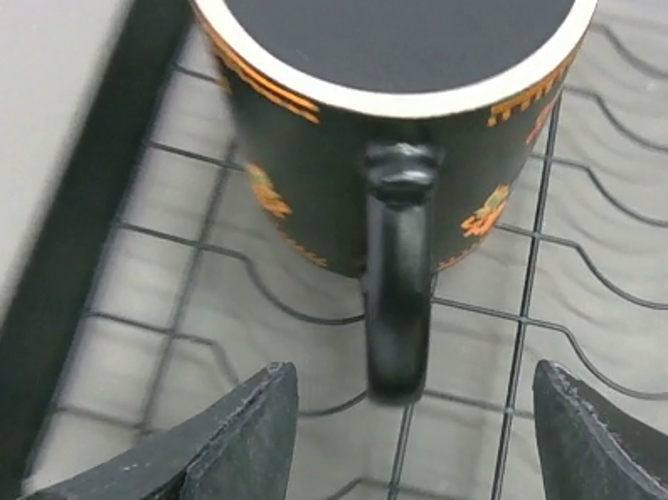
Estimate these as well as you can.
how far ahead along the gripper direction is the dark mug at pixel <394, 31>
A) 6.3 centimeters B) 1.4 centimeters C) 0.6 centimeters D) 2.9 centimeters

A) 6.3 centimeters

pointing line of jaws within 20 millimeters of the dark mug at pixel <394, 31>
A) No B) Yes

A) No

